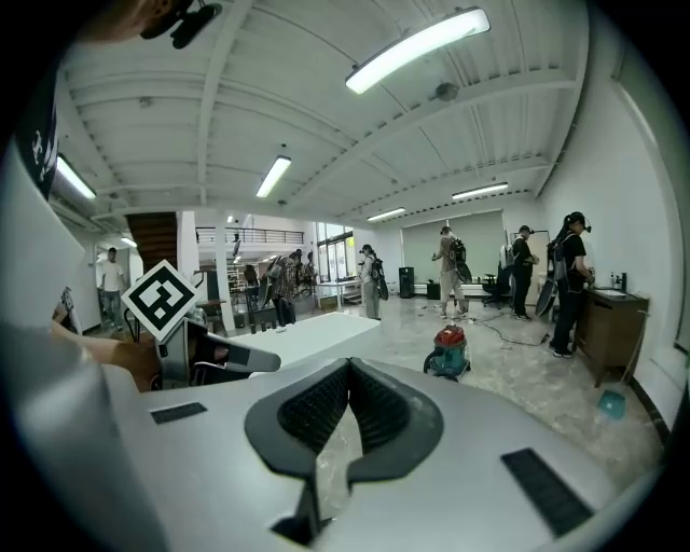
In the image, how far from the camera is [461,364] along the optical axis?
1295mm

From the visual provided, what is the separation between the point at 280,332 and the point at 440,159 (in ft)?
12.291

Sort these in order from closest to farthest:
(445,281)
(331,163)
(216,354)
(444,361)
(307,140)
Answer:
(216,354), (444,361), (307,140), (331,163), (445,281)

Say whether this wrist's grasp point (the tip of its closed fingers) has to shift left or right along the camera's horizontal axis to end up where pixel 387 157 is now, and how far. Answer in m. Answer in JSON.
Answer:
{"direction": "right", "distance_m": 0.687}

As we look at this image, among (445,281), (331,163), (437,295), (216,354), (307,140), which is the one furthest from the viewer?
(437,295)

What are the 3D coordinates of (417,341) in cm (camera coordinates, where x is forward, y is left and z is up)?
(224.3, -102.6, -95.5)

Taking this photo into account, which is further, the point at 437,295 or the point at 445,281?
the point at 437,295

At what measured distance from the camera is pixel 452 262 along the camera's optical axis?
290.9cm

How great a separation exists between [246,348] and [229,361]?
0.025 m

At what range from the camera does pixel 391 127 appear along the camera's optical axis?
1642 millimetres

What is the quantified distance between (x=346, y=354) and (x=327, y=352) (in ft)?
0.652

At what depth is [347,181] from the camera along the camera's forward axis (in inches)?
127.39

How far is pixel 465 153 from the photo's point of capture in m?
2.129

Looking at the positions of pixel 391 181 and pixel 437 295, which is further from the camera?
pixel 437 295

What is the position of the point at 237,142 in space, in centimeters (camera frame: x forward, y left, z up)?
(166.8, 160.0, 193.7)

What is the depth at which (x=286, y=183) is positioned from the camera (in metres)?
3.053

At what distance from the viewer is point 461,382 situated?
3.943 ft

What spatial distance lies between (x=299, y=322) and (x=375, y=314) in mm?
2047

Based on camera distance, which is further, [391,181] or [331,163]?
[391,181]

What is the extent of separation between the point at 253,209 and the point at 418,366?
15.089 ft

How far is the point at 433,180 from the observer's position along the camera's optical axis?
10.303 ft

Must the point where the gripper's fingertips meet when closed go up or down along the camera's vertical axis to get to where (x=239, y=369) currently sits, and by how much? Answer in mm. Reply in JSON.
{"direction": "down", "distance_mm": 54}

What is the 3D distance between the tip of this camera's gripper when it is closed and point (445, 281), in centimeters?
355.4

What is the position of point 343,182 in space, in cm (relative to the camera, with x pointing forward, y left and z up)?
(324.7, 12.3, 205.9)

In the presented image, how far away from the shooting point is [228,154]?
6.021ft

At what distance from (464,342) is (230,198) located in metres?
4.984

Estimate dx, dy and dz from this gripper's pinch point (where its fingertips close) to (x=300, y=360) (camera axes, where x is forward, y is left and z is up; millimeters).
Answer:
(842, 303, -476)
